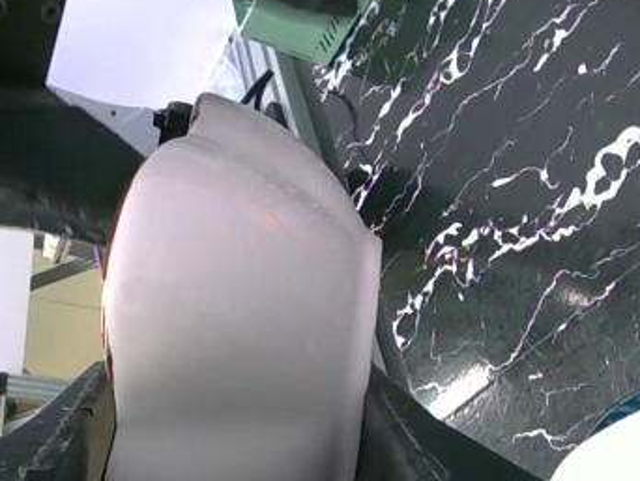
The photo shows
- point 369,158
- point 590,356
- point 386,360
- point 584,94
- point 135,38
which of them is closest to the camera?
point 590,356

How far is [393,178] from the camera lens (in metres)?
0.541

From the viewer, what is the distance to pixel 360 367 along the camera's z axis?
122 millimetres

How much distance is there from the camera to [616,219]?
36.8 cm

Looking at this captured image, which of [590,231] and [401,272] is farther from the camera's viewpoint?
[401,272]

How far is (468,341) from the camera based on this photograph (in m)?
0.436

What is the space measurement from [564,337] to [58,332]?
109.41 inches

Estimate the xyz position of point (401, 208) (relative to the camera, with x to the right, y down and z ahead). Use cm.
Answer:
(5.6, -2.2, 52.4)

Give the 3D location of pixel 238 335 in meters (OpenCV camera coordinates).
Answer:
(-0.013, 0.015, 0.114)

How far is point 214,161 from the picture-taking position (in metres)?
0.120

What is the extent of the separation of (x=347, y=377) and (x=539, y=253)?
12.08 inches

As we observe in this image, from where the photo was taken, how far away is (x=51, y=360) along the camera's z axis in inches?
109.81

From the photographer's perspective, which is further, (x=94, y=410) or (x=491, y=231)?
(x=491, y=231)

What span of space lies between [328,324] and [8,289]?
2.729 metres

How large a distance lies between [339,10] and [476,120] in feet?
1.196

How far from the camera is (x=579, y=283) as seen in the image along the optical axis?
1.238 ft

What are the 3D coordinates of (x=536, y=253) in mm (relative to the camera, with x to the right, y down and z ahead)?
(115, 8, 406)

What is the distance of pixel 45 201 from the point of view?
13.9cm

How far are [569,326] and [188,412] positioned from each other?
30.1 centimetres

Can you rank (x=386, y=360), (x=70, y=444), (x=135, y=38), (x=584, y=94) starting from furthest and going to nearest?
(x=135, y=38), (x=386, y=360), (x=584, y=94), (x=70, y=444)

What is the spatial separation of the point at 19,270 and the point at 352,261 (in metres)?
2.782

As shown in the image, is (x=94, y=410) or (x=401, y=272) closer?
(x=94, y=410)

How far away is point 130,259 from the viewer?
112 millimetres
